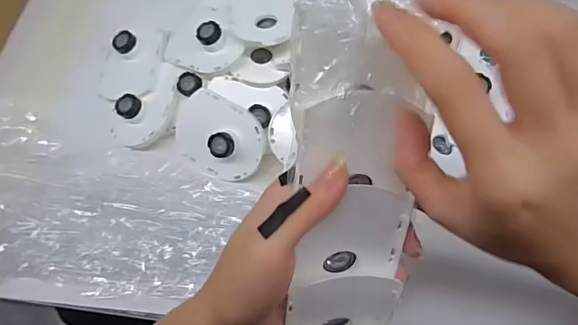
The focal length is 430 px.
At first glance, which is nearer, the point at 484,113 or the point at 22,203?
the point at 484,113

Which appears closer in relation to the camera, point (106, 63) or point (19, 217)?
point (19, 217)

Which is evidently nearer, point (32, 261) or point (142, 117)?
point (32, 261)

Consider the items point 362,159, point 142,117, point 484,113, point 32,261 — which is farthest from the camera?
point 142,117

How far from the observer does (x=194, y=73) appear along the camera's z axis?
0.36 metres

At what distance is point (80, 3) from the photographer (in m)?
0.44

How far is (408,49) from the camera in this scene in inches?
5.39

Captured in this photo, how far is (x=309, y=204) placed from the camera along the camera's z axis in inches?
6.83

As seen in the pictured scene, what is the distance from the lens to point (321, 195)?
17.3 cm

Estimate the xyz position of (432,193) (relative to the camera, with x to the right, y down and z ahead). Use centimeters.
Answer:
(6.0, 1.3, 16.9)

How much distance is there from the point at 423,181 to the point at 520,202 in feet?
0.15

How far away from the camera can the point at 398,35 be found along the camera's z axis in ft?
0.46

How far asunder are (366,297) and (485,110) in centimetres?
15.8

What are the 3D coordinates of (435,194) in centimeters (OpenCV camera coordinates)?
(6.1, 1.3, 16.9)

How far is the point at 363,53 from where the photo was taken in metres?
0.17

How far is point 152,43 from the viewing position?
1.289 feet

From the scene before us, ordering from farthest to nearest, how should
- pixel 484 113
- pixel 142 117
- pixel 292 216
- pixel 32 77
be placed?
pixel 32 77
pixel 142 117
pixel 292 216
pixel 484 113

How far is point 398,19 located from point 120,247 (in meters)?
0.28

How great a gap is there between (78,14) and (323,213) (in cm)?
37.2

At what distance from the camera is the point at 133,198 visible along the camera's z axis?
358mm

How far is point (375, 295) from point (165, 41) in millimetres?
276

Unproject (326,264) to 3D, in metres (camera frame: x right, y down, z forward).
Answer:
(0.020, 0.052, 0.214)

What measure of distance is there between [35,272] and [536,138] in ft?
1.16
